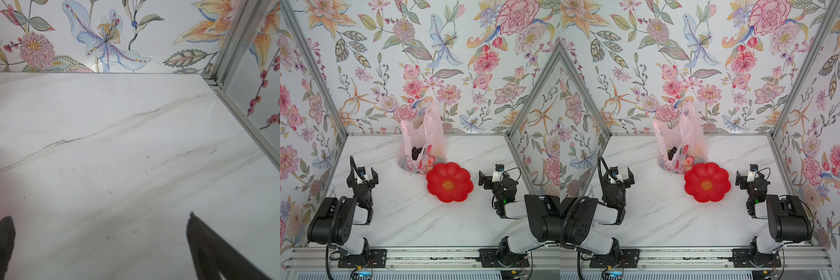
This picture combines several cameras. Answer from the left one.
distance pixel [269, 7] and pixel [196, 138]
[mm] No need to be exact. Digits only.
298
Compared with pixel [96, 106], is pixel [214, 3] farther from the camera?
yes
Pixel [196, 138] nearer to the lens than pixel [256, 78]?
yes
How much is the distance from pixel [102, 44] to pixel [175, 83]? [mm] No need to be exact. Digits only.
198
